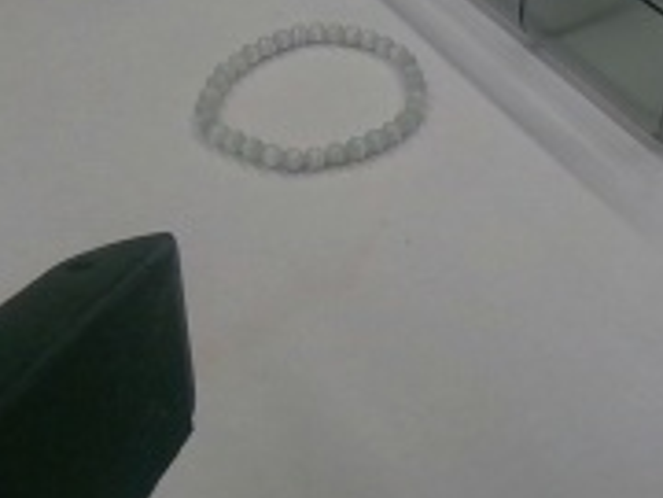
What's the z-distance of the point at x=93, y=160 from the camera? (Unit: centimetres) 22.3 centimeters
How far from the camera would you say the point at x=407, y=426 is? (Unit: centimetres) 16.6 centimeters
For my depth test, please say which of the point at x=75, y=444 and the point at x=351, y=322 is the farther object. The point at x=351, y=322
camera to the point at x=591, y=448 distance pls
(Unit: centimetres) 16.0 centimeters
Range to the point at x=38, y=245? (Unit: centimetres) 20.5 centimeters
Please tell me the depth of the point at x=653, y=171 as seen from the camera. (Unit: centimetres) 21.1 centimeters
